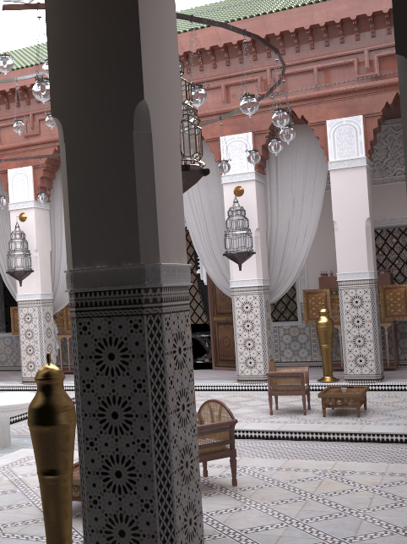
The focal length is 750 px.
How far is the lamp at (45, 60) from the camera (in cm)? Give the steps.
Endpoints: (40, 16), (43, 69)
Real span: about 25.5 cm
Apparent span = sqrt((43 - 40)^2 + (69 - 16)^2) = 53 px
Depth = focal length * real span / apparent span = 750 * 25.5 / 53 = 360.8 cm
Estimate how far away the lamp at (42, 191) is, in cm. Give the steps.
Endpoints: (42, 158), (39, 202)
Real span: about 32.6 cm
Apparent span = sqrt((42 - 39)^2 + (202 - 158)^2) = 44 px
Depth = focal length * real span / apparent span = 750 * 32.6 / 44 = 555.7 cm
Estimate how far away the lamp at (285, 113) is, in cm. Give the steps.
Endpoints: (283, 76), (295, 137)
Real span: about 31.1 cm
Apparent span = sqrt((295 - 283)^2 + (137 - 76)^2) = 62 px
Depth = focal length * real span / apparent span = 750 * 31.1 / 62 = 376.2 cm
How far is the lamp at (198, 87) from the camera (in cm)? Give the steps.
Endpoints: (192, 21), (199, 107)
Real span: about 33.5 cm
Apparent span = sqrt((199 - 192)^2 + (107 - 21)^2) = 86 px
Depth = focal length * real span / apparent span = 750 * 33.5 / 86 = 292.2 cm
